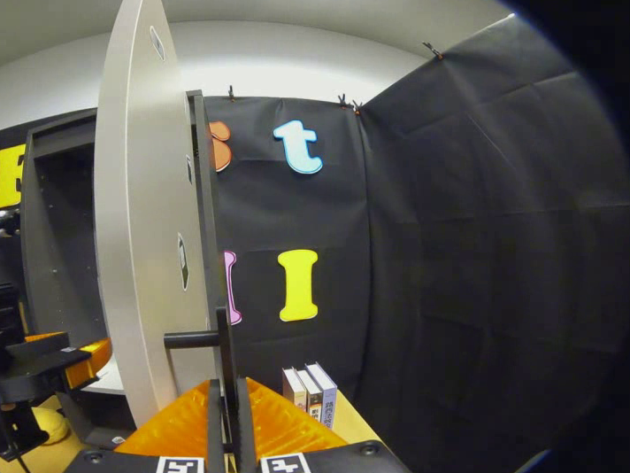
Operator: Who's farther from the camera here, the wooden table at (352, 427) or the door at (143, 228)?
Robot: wooden table
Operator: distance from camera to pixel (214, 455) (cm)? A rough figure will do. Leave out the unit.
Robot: 6
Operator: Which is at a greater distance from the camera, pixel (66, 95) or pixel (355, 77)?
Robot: pixel (355, 77)
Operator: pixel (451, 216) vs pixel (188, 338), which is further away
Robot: pixel (451, 216)
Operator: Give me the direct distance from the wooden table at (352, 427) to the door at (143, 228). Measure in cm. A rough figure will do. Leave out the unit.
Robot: 80
